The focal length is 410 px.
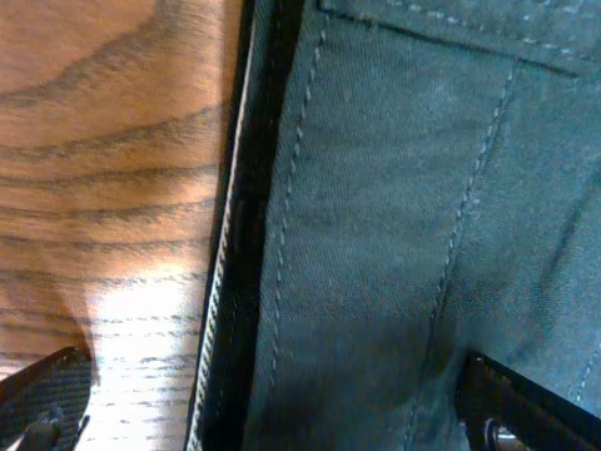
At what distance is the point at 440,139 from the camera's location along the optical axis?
0.304 ft

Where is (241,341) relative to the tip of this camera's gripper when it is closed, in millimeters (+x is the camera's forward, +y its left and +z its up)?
(2, 8, 6)

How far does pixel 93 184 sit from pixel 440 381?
0.099 metres

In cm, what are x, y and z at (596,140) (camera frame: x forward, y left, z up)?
(10.1, -7.1, 2.0)

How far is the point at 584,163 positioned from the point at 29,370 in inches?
5.17

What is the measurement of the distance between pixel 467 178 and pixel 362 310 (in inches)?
1.56

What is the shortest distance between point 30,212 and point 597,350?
15.0cm

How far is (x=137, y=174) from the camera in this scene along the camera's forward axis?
0.082 meters

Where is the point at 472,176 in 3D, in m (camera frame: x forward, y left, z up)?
(0.096, -0.040, 0.011)

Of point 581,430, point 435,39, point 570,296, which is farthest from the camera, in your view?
point 570,296

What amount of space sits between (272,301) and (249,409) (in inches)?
1.24

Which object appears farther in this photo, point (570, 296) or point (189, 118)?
point (570, 296)

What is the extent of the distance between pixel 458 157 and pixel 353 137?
2.6 centimetres

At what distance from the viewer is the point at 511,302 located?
108 millimetres

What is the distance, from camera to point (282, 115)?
0.084m

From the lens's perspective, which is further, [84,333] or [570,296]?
[570,296]

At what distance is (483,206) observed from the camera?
9.9 centimetres

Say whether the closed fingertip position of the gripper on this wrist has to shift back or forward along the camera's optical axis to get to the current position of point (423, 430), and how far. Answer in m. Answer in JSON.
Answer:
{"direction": "forward", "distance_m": 0.020}

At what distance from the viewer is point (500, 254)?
4.07 inches

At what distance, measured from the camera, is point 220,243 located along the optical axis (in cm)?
9.0

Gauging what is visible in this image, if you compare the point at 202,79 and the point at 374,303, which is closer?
the point at 202,79

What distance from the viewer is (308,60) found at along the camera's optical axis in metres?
0.082

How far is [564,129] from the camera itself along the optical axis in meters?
0.098

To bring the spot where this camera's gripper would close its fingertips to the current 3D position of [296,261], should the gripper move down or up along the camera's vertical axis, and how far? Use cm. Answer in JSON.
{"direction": "up", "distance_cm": 2.6}

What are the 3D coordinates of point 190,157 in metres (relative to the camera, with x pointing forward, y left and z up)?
(0.083, 0.023, 0.014)

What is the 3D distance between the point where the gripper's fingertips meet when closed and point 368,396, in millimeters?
31

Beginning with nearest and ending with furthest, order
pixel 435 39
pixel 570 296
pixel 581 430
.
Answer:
pixel 581 430 < pixel 435 39 < pixel 570 296
